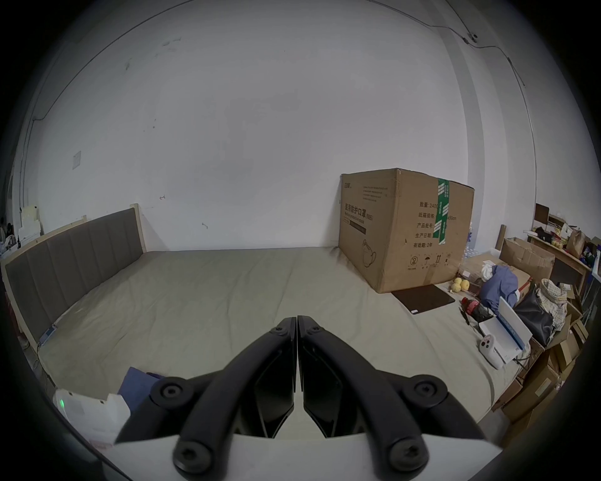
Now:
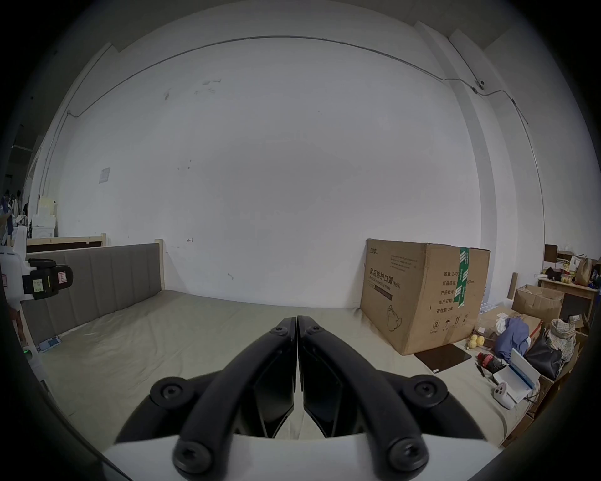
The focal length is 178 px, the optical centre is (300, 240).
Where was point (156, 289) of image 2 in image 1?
[137, 253]
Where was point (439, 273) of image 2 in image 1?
[414, 202]
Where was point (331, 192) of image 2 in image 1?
[299, 128]
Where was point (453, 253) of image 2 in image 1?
[430, 183]
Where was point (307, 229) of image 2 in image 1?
[276, 168]
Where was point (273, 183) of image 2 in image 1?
[237, 126]
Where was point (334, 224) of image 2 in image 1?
[304, 160]
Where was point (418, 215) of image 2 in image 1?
[397, 152]
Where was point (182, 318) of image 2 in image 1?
[160, 273]
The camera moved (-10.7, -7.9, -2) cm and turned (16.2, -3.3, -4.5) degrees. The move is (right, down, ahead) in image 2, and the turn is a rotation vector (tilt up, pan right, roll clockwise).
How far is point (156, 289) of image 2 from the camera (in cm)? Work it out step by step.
In image 1: (137, 253)
Lens distortion: too large to triangulate
Depth ≈ 98.6 cm
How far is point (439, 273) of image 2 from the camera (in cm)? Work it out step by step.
In image 1: (414, 202)
Lens distortion: too large to triangulate
Depth ≈ 57.7 cm
